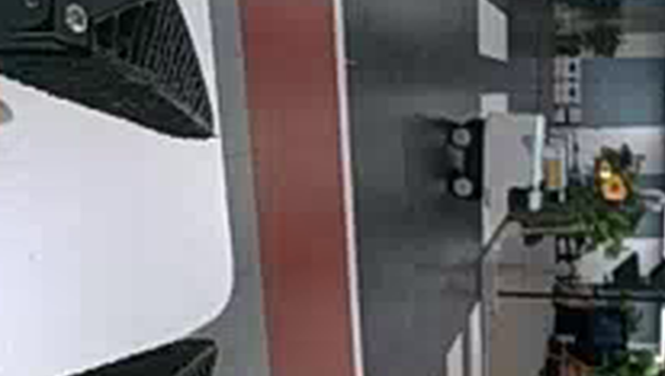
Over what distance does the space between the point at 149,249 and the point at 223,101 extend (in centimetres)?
174.5

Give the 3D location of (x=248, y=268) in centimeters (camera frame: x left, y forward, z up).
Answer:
(26.5, 238.8, -26.9)

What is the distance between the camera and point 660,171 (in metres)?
13.982

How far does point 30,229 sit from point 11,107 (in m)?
0.070

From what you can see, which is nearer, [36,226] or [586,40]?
[36,226]

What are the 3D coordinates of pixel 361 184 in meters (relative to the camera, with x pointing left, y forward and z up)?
(-0.152, 3.459, 0.013)

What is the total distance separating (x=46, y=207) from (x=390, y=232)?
3.518m

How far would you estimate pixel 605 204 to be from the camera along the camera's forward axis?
29.039ft

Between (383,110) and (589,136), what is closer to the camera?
(383,110)

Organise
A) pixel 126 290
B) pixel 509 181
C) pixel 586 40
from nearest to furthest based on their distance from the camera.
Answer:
pixel 126 290
pixel 509 181
pixel 586 40

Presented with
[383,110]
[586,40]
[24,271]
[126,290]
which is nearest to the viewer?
[24,271]

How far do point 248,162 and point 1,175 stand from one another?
1.983 m

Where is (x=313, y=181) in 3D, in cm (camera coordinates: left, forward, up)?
(6.6, 290.8, 2.3)

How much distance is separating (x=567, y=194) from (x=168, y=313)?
9.180 meters

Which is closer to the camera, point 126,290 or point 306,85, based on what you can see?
point 126,290

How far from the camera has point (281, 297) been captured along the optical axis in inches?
102.94

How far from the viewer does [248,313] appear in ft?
7.815

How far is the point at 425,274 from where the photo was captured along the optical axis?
4675mm

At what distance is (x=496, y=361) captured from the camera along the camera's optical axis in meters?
7.357

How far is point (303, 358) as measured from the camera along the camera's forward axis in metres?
2.794

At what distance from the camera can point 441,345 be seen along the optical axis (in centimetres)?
517.1

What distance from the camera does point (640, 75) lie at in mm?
13724

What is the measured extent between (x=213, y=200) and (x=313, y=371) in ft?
7.817
